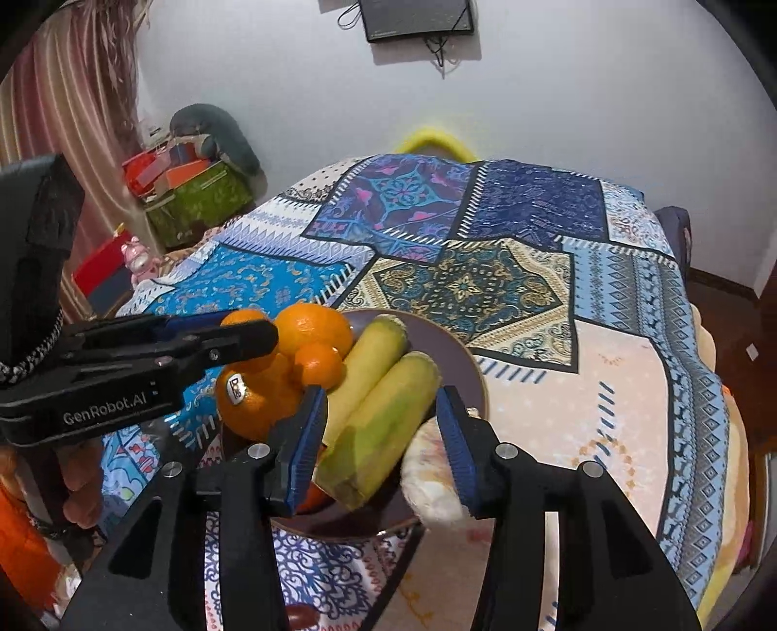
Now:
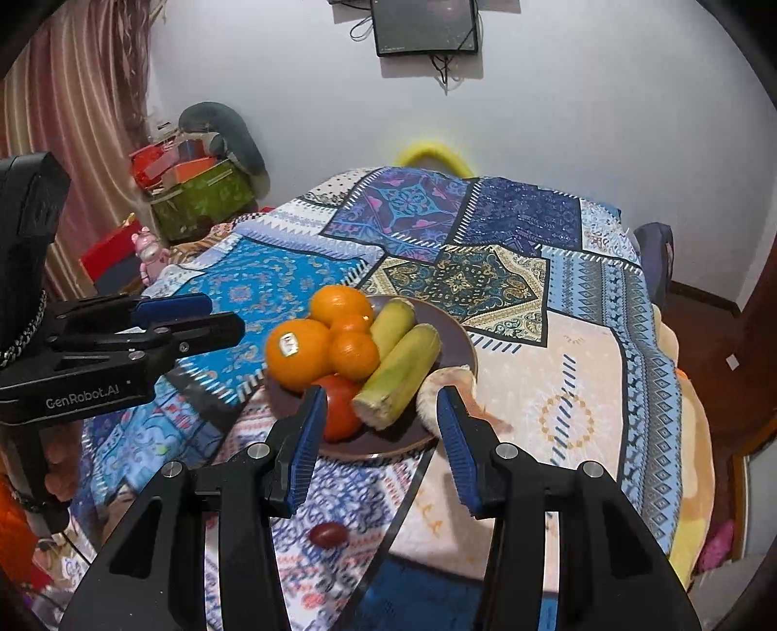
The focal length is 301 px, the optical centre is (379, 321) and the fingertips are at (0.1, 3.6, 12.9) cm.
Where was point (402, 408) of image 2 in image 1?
[381, 482]
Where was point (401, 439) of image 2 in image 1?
[382, 513]
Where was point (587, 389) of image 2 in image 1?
[628, 428]
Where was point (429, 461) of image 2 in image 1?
[418, 540]
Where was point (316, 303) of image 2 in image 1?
[281, 328]
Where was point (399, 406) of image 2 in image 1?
[375, 481]
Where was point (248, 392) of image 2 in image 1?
[207, 437]
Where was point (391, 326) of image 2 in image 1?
[373, 357]
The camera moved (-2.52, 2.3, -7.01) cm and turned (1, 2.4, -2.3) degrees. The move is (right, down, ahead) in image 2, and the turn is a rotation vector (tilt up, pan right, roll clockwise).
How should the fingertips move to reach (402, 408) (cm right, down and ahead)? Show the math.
In image 1: (381, 482)
Lens distortion: too large to triangulate
Estimated depth: about 20.0 cm
Right of the camera = (x - centre x) * depth / focal length = (402 - 379) * 20.0 / 301 = 1.5 cm
Down from the camera = (y - centre y) * depth / focal length = (408 - 321) * 20.0 / 301 = 5.8 cm
From the fingertips = (right, down, depth) - fingertips = (1.5, 5.8, 20.0) - (0.1, 3.6, 12.9) = (1.4, 2.2, 7.1) cm
Between the fingers? no
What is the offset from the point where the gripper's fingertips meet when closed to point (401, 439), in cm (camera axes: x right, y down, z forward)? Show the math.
In image 1: (382, 513)
Lens distortion: too large to triangulate
Estimated depth: about 21.1 cm
Right of the camera: about 1.6 cm
Down from the camera: about 8.7 cm
From the fingertips = (right, down, depth) - fingertips = (1.6, 8.7, 21.1) - (0.1, 3.6, 12.9) = (1.5, 5.1, 8.2) cm
Between the fingers? no
